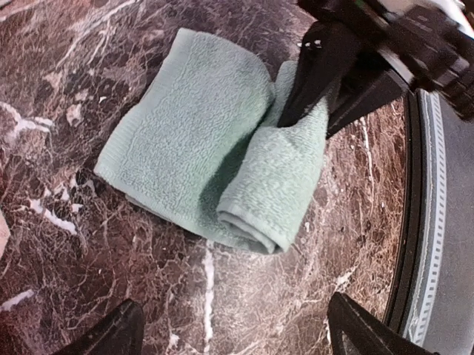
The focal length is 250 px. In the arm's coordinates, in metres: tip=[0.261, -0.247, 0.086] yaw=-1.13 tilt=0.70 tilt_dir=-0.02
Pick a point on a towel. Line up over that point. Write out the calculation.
Towel: at (262, 207)
Spot straight below the gripper: (197, 279)
Gap right in the image ≈ 0.022 m
Gap up in the image ≈ 0.045 m
Image right, in the arm's axes = (cos(yaw), sin(yaw)) = (cos(-1.13), sin(-1.13)) = (0.427, -0.904)
Image up, in the arm's axes = (-sin(yaw), cos(yaw)) = (0.904, 0.427)
Move = gap right × image right + gap up × image up = 0.022 × (0.427, -0.904) + 0.045 × (0.904, 0.427) = (0.050, -0.001) m
Target = tip + move = (0.261, -0.247) + (0.050, -0.001) = (0.311, -0.248) m
Distance to move = √(0.050² + (-0.001)²) = 0.050 m
Already lined up (within 0.02 m)? 0.050 ≥ 0.02, so no
